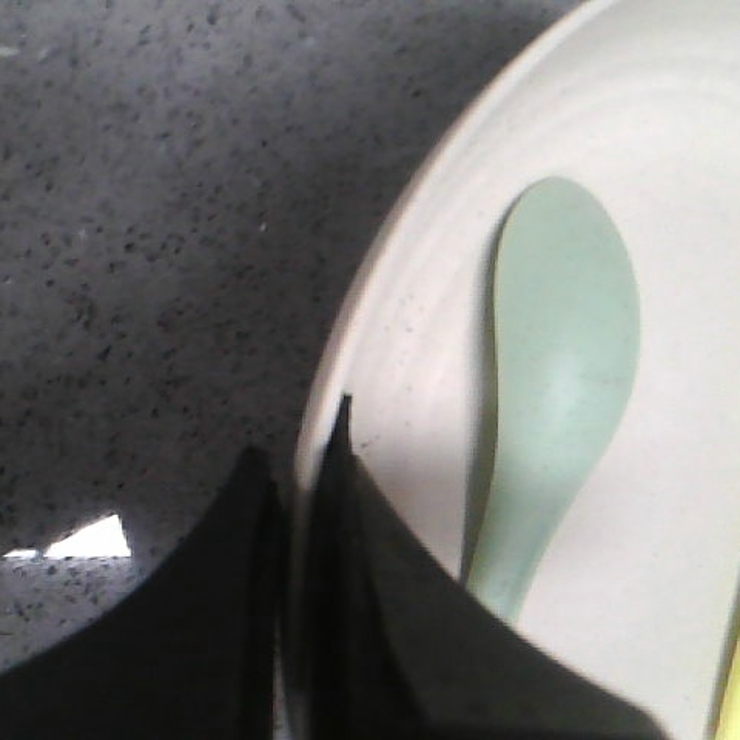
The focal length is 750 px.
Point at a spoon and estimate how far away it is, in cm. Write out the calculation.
Pixel: (565, 281)
Edges: (540, 557), (579, 186)
Span in the image = sqrt((579 - 540)**2 + (557 - 186)**2) = 373 px
Actual span ~ 8.5 cm
Distance = focal length * actual span / span in the image = 750 * 8.5 / 373 = 17.1 cm
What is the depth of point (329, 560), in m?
0.101
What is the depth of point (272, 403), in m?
0.207
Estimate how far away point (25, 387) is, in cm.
18.4
